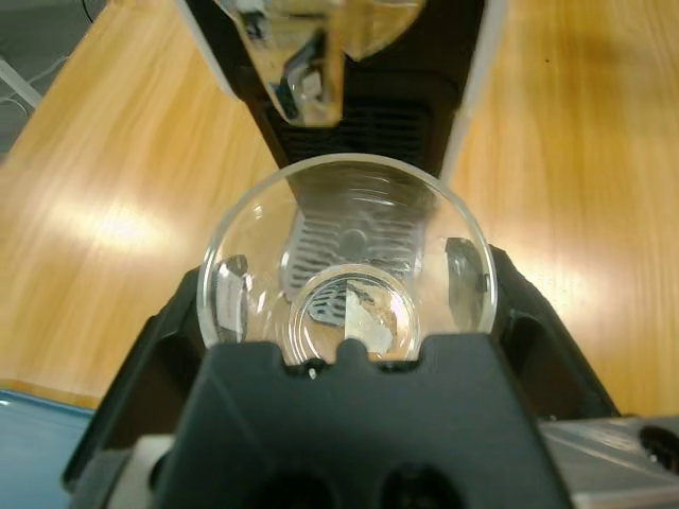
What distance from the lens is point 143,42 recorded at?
1.093 feet

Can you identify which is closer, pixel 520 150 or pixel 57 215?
pixel 520 150

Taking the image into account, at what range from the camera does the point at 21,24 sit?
152.7 cm

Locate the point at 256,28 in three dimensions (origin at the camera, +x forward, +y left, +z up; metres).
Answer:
(0.089, 0.026, 0.070)

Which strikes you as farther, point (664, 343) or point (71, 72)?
point (71, 72)

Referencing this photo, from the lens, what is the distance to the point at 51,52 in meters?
1.395

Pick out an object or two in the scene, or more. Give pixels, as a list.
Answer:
- glass [349, 278]

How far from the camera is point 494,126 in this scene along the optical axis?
0.249 m

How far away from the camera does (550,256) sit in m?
0.210

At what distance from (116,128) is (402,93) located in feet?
1.006

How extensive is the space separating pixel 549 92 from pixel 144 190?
1.131 feet

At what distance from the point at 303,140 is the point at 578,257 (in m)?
0.191

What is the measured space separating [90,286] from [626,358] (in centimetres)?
36.9

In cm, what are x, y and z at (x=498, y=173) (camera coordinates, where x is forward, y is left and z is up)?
(23.5, -11.3, 7.6)

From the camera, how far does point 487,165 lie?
23.8 cm

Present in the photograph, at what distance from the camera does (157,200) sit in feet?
0.854

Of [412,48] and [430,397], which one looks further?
[412,48]

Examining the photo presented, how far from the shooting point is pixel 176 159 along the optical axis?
0.897 ft
